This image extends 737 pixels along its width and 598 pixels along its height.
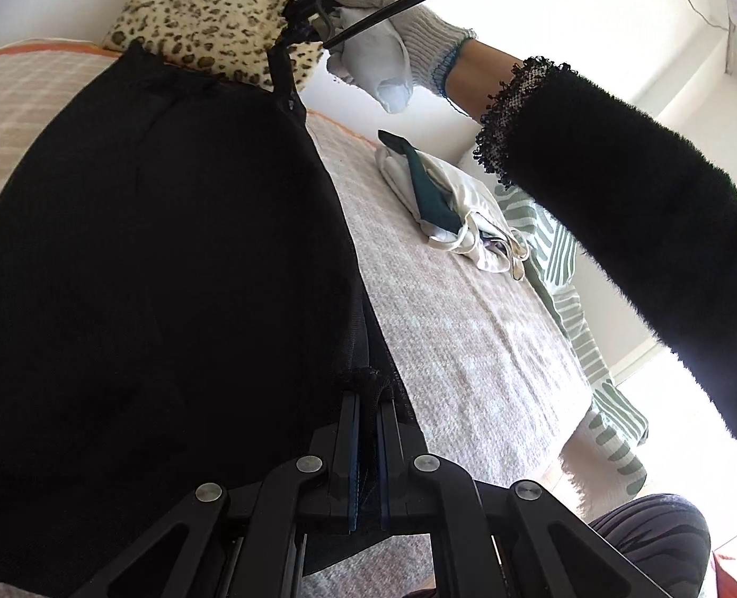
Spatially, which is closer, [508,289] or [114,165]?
[114,165]

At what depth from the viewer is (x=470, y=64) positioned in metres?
0.178

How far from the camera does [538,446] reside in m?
0.250

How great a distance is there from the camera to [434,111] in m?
0.719

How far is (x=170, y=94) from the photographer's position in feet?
0.761

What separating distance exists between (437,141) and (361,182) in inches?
21.30

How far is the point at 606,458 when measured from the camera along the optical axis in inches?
18.65

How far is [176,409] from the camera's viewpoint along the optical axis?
0.099 meters

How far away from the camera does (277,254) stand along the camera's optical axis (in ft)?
0.578

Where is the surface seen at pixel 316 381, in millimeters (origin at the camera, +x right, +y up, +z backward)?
(-22, -35, -133)

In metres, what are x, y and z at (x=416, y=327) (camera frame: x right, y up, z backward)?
(0.036, -0.021, -0.243)

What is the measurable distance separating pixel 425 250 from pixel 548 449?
0.826ft

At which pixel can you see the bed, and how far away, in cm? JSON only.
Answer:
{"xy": [459, 324], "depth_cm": 29.2}

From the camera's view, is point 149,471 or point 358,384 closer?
point 149,471

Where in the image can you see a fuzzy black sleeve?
[639, 197]

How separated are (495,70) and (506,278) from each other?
431 millimetres

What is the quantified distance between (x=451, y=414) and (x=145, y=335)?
0.183 m

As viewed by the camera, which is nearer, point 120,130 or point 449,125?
point 120,130

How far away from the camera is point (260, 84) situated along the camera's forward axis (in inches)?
16.77
